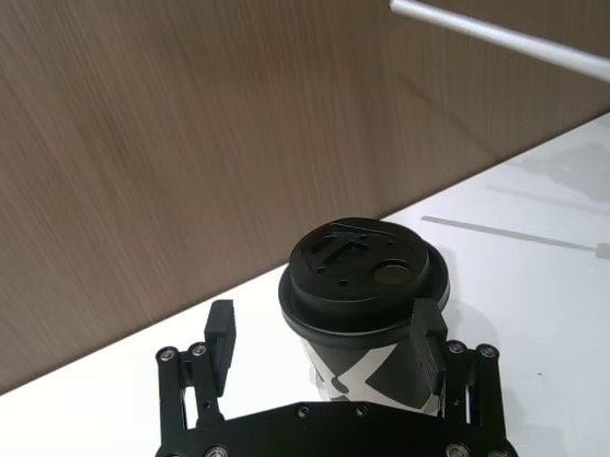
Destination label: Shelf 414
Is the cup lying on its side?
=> No, the cup is standing upright.
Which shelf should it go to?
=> Shelf 414
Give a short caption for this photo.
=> A black-lidded cup sits between the jaws of a gripper on a white surface.
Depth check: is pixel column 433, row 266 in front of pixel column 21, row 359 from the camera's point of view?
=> yes
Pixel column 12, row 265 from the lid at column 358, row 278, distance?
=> roughly 269 millimeters
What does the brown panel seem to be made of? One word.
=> Wood
